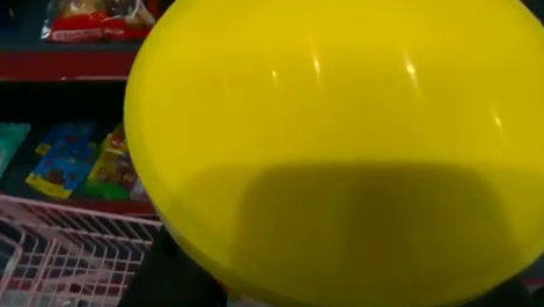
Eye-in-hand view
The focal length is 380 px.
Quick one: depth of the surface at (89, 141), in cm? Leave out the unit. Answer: 93.2
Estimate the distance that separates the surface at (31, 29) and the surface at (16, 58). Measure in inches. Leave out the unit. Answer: 2.4
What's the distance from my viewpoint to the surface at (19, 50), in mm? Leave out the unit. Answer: 553
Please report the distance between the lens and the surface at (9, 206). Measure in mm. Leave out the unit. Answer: 641
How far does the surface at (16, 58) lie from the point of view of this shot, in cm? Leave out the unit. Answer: 55.4
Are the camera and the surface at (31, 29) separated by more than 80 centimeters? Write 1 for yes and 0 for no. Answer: 0
